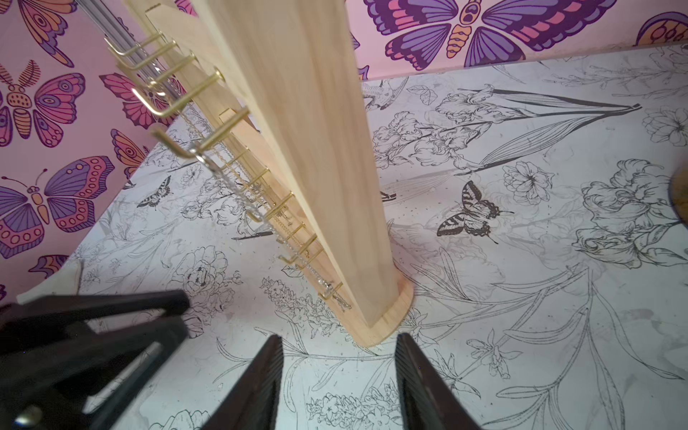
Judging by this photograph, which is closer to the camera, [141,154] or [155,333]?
[155,333]

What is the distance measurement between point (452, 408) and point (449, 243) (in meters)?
0.266

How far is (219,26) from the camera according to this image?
6.8 centimetres

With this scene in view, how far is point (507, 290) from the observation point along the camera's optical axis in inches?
10.26

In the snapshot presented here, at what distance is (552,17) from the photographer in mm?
386

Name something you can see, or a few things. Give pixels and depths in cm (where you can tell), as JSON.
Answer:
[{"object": "necklace", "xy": [227, 180]}, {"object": "flower-printed table", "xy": [521, 297], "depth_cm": 25.3}, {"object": "jewelry display stand", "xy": [316, 167], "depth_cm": 11.3}]

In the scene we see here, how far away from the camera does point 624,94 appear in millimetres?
337

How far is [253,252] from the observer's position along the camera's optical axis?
1.249 ft

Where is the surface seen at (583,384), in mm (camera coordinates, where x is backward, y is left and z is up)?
(-210, -213, -141)

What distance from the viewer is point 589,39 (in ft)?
1.283

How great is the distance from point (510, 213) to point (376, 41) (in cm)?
40.7

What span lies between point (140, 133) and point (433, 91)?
78.4 centimetres

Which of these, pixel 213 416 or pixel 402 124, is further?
pixel 402 124

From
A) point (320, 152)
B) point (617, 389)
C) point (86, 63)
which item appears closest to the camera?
point (320, 152)

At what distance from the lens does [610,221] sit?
266mm

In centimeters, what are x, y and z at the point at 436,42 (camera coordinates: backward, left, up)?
(-46.7, -19.2, 30.3)

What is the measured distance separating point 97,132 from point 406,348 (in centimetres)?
84.6

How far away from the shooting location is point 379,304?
24.6 cm
